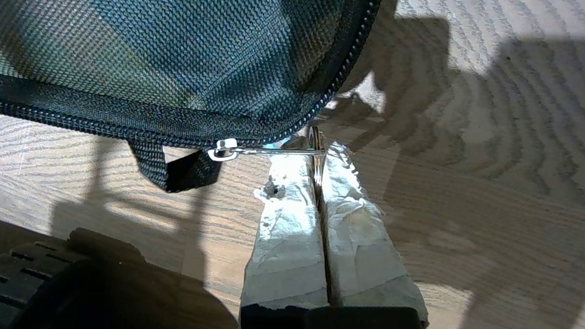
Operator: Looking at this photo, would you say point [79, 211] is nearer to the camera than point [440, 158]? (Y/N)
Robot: N.
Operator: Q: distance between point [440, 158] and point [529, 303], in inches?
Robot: 6.4
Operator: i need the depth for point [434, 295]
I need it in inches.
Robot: 12.1
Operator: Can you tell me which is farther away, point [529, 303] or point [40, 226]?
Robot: point [40, 226]
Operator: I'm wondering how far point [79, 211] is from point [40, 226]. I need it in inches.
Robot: 2.3
